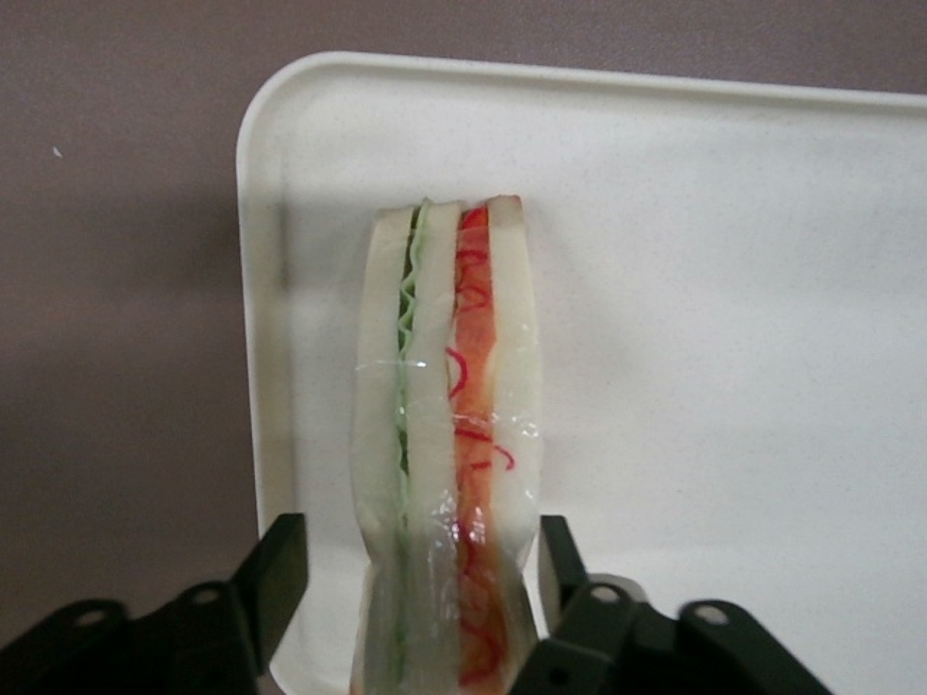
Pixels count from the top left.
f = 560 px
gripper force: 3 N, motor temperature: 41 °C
Q1. How far left/right must the TCP travel to sit in line with the sandwich at (448, 462) in centimeters? Number only. Positive means right.
A1. 0.7

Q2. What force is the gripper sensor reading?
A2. The gripper force reading is 3 N.

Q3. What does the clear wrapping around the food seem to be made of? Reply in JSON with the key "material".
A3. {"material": "plastic"}

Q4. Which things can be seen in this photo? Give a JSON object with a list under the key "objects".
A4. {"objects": ["wrapped sandwich", "white tray", "black gripper fingers", "brown surface"]}

Q5. From the wrist camera view, is the tray at (724, 290) on the gripper's left side?
A5. no

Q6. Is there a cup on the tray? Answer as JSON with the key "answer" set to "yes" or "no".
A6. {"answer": "no"}

Q7. Determine the vertical component, in the gripper camera image, of the sandwich at (448, 462)'s offset from the gripper's pointing line. In centimeters, please. Number only. Positive means up.
A7. 2.7

Q8. What forward distance along the tool axis separates the fingertips from the tray at (724, 290) in centimeters? Number only.
A8. 4.5

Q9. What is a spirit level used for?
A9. A spirit level is used to check whether a surface is level or upright.

